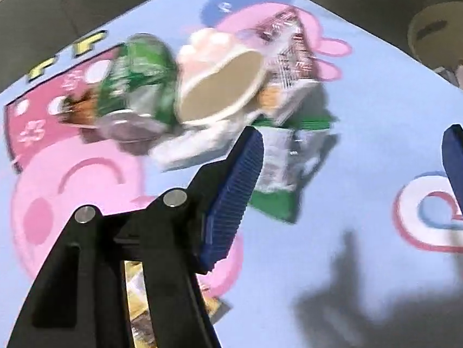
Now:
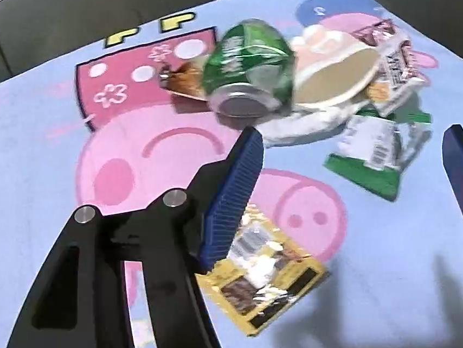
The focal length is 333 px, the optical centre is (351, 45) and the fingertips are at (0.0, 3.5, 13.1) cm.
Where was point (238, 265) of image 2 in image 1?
[142, 299]
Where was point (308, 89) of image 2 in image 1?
[189, 106]
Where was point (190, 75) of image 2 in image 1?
[90, 103]
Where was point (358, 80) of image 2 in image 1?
[246, 86]
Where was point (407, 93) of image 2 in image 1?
[299, 96]
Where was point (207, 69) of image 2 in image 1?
[101, 95]
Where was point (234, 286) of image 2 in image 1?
[140, 321]
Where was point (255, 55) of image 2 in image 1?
[138, 74]
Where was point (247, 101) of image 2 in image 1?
[131, 127]
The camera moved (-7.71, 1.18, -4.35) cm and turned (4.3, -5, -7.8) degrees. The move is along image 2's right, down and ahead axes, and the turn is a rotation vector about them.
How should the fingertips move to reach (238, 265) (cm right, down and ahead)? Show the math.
Same point in image 1: (142, 299)
Lens distortion: too large to triangulate
Estimated depth ≈ 19.3 cm
Right of the camera ≈ -8.2 cm
Down from the camera ≈ 16.0 cm
Offset = (right, down, depth) − fingertips = (-8.2, 16.0, 19.3) − (0.0, 3.5, 13.1) = (-8.2, 12.5, 6.2) cm
Between the fingers? no
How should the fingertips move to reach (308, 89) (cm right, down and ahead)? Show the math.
Same point in image 1: (189, 106)
Lens distortion: too large to triangulate
Estimated depth ≈ 29.9 cm
Right of the camera ≈ -3.9 cm
Down from the camera ≈ 4.1 cm
Offset = (right, down, depth) − fingertips = (-3.9, 4.1, 29.9) − (0.0, 3.5, 13.1) = (-3.9, 0.6, 16.8) cm
Between the fingers? no
